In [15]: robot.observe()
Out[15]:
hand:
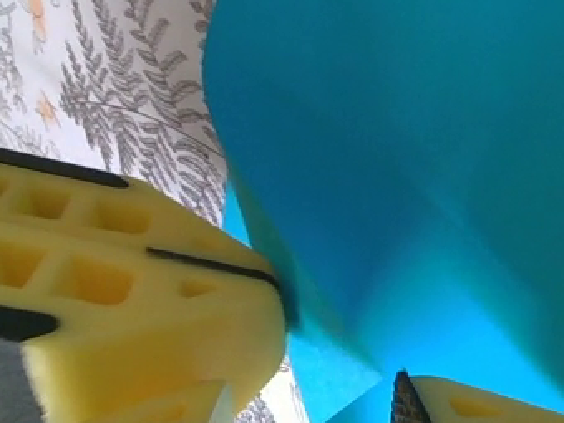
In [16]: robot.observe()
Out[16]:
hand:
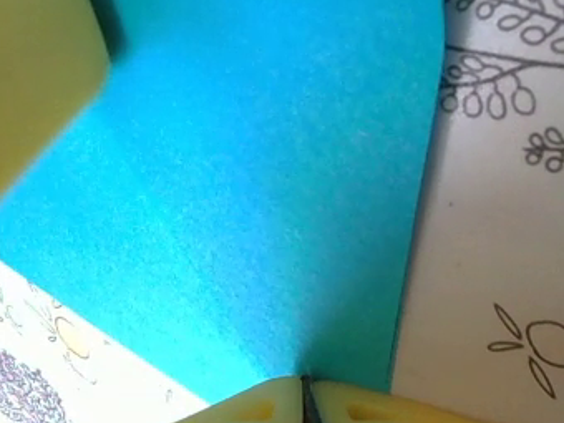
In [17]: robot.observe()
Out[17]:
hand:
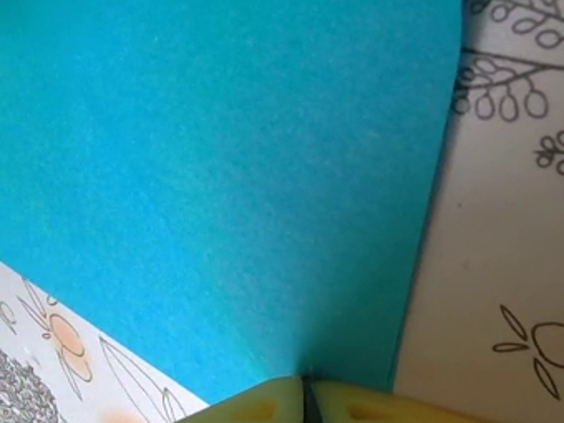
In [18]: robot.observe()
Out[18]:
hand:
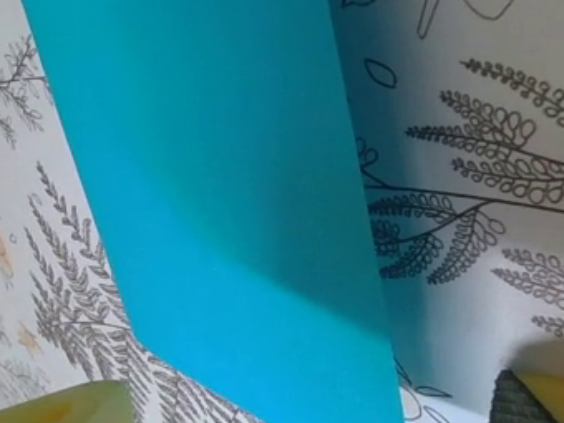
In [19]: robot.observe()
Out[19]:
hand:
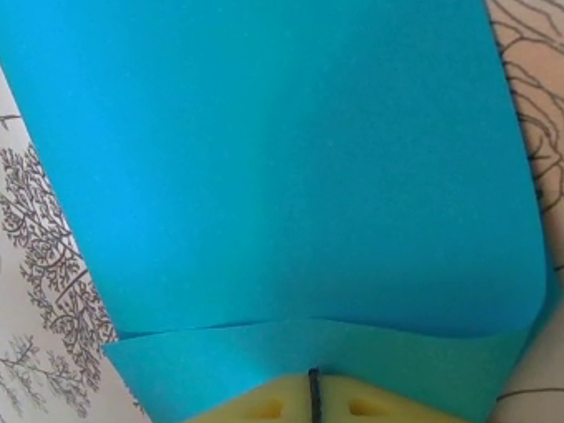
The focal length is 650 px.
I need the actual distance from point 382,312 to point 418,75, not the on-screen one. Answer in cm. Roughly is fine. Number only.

3

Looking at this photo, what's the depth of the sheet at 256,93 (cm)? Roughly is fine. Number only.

8

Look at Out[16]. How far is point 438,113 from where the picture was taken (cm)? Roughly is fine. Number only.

6

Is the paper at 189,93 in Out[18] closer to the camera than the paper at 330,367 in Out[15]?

Yes.

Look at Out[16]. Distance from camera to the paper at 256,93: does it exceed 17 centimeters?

No.

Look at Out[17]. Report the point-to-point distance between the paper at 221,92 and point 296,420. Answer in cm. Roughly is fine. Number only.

4

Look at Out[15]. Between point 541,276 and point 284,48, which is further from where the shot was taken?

point 284,48

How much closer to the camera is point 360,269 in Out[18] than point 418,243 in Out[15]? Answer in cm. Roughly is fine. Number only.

2

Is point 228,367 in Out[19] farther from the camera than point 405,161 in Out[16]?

Yes.

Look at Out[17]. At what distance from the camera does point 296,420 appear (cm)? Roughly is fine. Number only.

8

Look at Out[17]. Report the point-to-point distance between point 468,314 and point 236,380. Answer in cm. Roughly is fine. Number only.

5

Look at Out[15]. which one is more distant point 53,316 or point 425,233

point 425,233

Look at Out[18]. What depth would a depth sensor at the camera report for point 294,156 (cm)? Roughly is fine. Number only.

9

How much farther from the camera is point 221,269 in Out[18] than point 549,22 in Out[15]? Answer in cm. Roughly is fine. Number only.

4

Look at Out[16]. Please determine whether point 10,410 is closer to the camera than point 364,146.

No.

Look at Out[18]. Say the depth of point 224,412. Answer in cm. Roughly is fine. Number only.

16

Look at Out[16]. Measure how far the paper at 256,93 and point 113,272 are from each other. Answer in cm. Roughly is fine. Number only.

6

